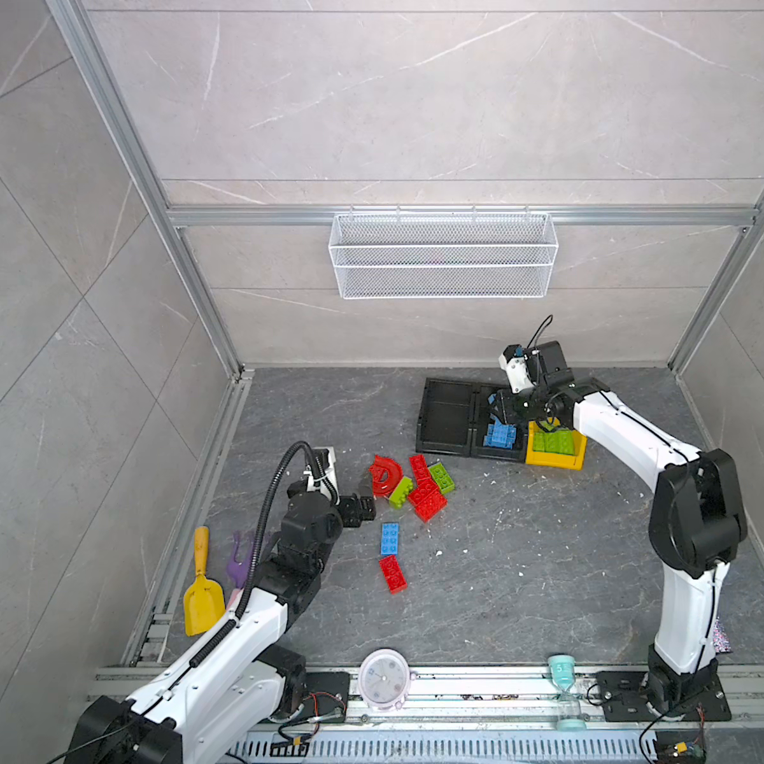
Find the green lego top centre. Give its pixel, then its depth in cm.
(445, 484), 99.0 cm
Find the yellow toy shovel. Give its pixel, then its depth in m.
(205, 595), 0.836 m
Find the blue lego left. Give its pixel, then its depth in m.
(391, 533), 0.916 m
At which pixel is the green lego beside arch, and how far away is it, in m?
(403, 488), 0.970 m
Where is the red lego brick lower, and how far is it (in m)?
(393, 574), 0.868 m
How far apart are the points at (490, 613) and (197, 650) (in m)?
0.507
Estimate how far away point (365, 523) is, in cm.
95.1
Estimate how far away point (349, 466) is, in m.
1.036
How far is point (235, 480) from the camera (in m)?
1.019
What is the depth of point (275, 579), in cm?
61.0
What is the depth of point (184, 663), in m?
0.479
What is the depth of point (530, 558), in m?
0.905
